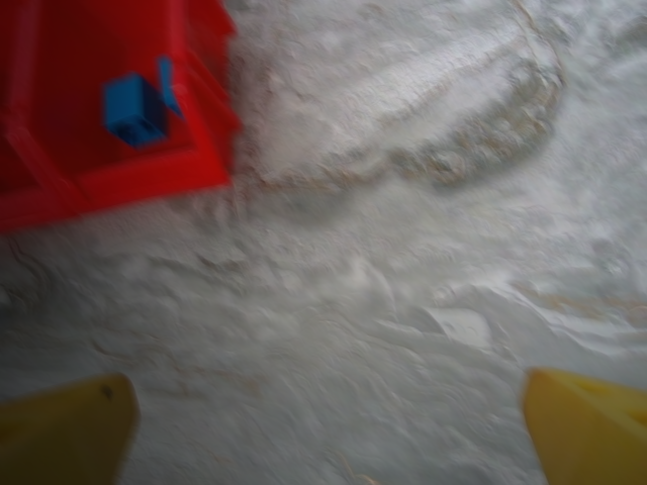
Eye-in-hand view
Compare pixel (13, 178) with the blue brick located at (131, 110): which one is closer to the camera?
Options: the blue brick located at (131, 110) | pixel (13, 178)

the blue brick located at (131, 110)

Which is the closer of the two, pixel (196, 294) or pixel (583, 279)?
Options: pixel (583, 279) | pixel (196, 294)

pixel (583, 279)

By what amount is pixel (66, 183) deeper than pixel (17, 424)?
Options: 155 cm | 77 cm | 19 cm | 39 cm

19 cm

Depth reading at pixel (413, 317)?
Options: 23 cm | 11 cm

23 cm

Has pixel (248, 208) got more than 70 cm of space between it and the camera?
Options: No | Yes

No

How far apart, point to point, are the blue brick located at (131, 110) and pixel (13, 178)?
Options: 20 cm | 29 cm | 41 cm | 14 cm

14 cm

